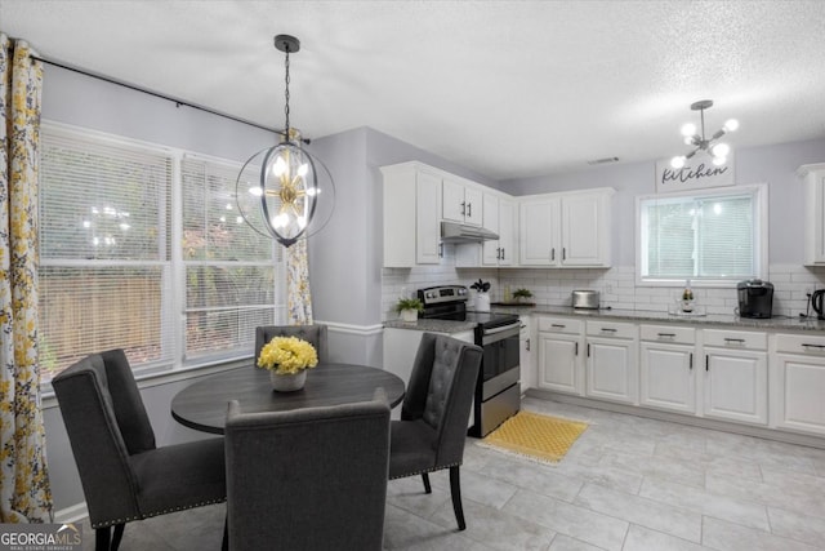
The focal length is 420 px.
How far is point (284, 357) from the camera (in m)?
2.050
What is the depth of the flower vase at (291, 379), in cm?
207.4
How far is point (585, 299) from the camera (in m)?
4.598
